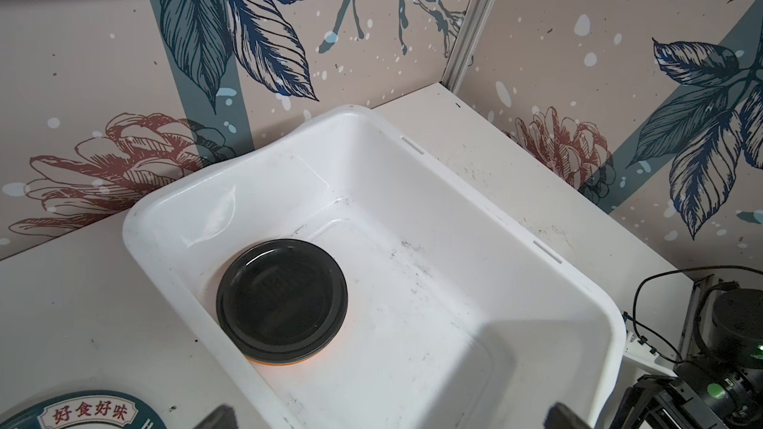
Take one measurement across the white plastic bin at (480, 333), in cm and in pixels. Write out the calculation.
True size ≈ 31.5 cm
Edge pixels: (270, 425), (515, 222)
Apparent size = √((515 - 270)² + (425 - 222)²) = 318 px
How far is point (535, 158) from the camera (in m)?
0.811
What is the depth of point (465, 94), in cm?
86.8
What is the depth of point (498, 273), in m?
0.413
